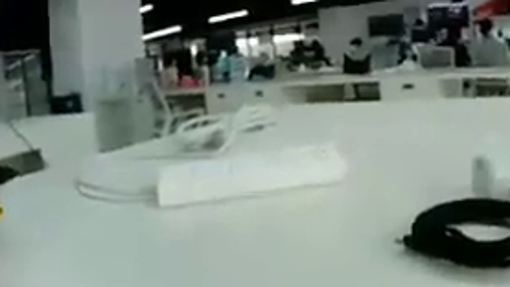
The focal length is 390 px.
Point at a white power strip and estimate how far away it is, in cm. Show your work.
Pixel: (238, 175)
Edges: (158, 186), (346, 162)
Apparent span = sqrt((346 - 158)**2 + (186 - 162)**2) = 190 px
Physical span ~ 20.7 cm
Depth = focal length * physical span / apparent span = 390 * 20.7 / 190 = 42.5 cm
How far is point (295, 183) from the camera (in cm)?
40.7
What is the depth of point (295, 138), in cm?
69.5
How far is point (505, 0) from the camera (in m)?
4.666
